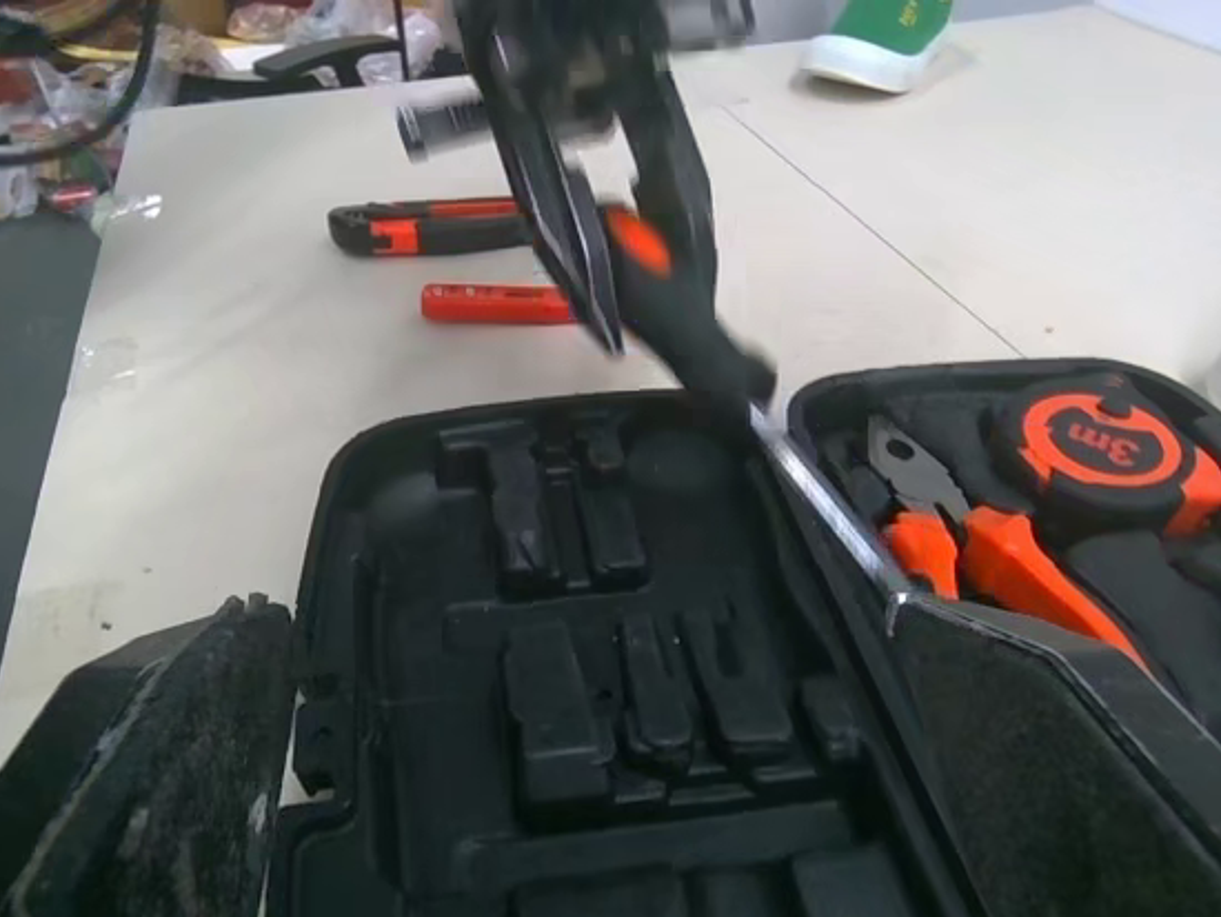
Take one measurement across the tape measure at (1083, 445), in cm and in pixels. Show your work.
True size ≈ 6.3 cm
Opposite edges: (1024, 392), (1180, 533)
Apparent size = √((1180 - 1024)² + (533 - 392)²) = 210 px
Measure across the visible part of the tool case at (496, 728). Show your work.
True size ≈ 8.5 cm
Opposite edges: (31, 730), (1194, 727)
Apparent size = √((1194 - 31)² + (730 - 727)²) = 1163 px
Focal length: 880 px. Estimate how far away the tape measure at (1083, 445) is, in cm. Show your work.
Distance from the camera = focal length · true size / apparent size = 880 · 6.3 / 210 = 26.4 cm
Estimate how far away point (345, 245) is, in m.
0.437
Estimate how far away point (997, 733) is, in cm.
7.7
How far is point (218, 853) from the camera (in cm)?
7.5
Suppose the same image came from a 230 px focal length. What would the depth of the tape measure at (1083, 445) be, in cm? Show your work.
Distance from the camera = focal length · true size / apparent size = 230 · 6.3 / 210 = 6.9 cm
